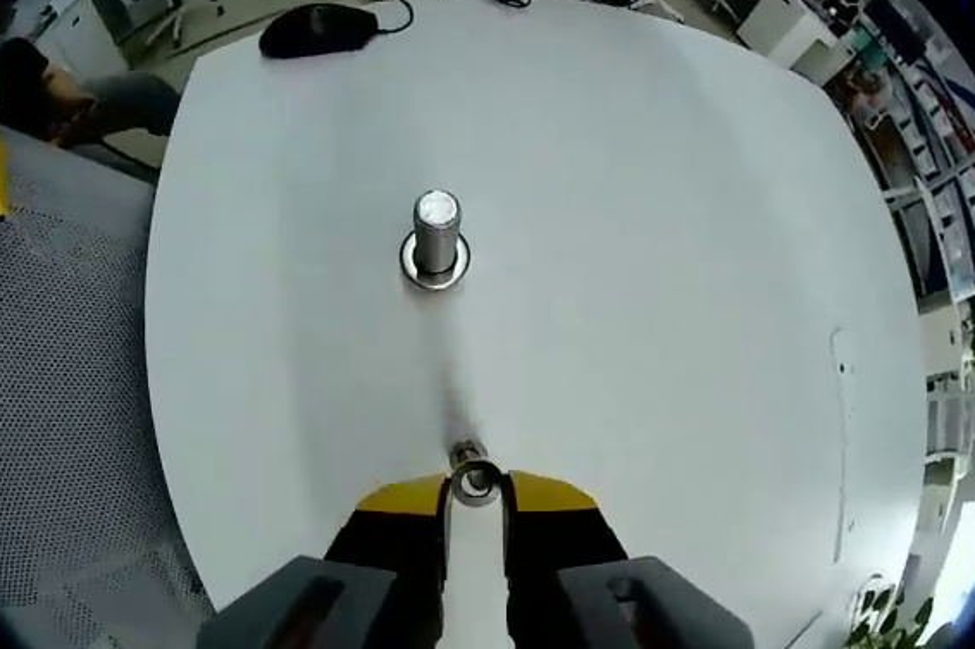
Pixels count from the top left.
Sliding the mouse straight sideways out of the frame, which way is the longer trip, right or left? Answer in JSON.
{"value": "right"}

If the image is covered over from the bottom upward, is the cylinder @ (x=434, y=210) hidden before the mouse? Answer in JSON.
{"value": "yes"}

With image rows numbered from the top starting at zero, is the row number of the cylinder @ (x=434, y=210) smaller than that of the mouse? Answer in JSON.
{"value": "no"}

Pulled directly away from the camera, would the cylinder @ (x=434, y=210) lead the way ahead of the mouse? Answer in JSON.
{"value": "no"}

